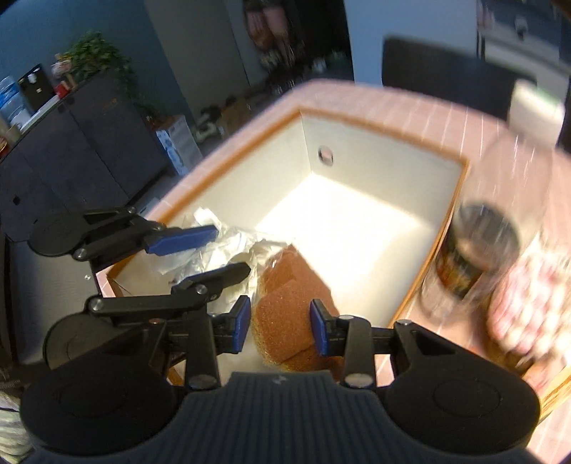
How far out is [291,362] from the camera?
0.125 metres

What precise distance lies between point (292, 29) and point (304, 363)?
286.2cm

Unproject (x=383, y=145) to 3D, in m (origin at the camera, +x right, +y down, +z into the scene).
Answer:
(0.107, -0.105, 0.269)

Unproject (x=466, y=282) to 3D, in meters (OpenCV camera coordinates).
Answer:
(0.134, 0.031, 0.165)

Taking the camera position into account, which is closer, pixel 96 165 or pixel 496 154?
pixel 496 154

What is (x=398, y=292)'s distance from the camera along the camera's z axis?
26.3 centimetres

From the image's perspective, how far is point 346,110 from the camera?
50.2 centimetres

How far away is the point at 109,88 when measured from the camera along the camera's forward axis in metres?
1.059

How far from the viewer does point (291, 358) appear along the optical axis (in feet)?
0.411

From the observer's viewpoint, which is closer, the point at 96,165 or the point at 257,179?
the point at 257,179

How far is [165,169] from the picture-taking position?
162.0cm

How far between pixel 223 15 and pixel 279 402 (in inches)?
101.87

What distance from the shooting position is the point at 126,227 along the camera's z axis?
6.58 inches

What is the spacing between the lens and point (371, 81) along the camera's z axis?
64.08 inches

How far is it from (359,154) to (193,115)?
1981 millimetres

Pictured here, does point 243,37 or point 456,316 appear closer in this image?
point 456,316

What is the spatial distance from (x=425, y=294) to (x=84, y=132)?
162.9 cm
